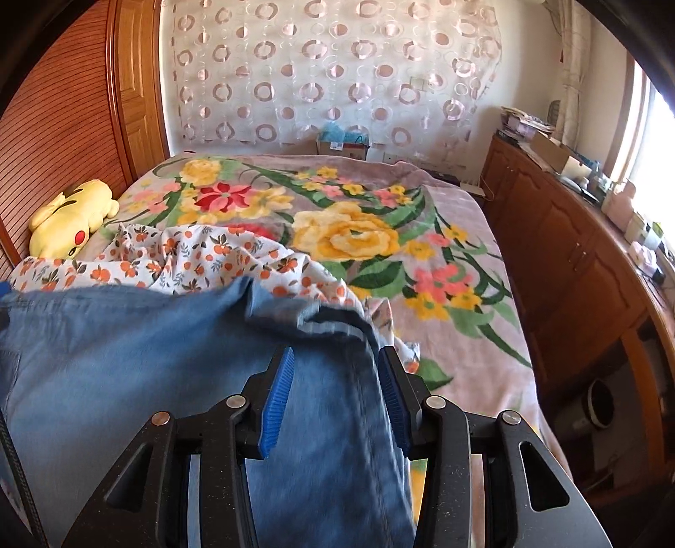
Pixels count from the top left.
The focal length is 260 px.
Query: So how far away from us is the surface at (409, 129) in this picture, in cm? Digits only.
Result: 147.6
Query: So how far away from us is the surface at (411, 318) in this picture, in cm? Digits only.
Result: 57.5
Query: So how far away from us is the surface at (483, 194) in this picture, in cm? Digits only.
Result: 152.1
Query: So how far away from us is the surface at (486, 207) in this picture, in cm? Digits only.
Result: 150.1
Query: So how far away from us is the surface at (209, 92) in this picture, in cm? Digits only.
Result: 139.7
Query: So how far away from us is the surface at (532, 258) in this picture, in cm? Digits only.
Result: 104.2
